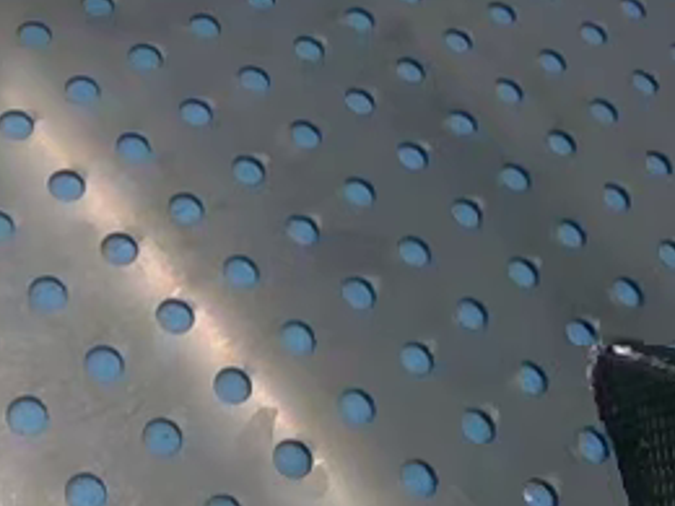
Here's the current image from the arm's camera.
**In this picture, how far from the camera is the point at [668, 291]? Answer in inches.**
9.1

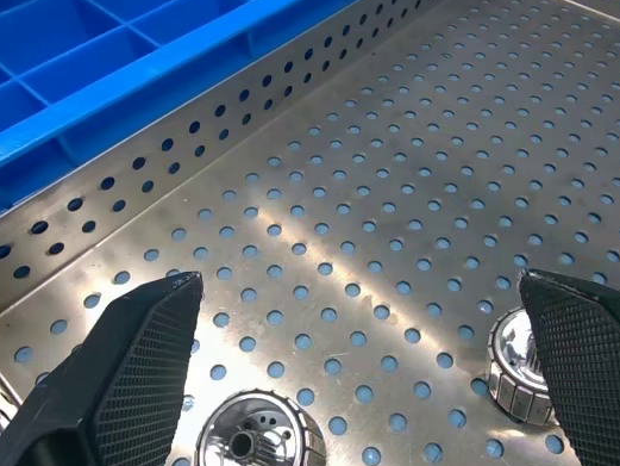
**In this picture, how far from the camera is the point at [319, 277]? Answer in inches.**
8.6

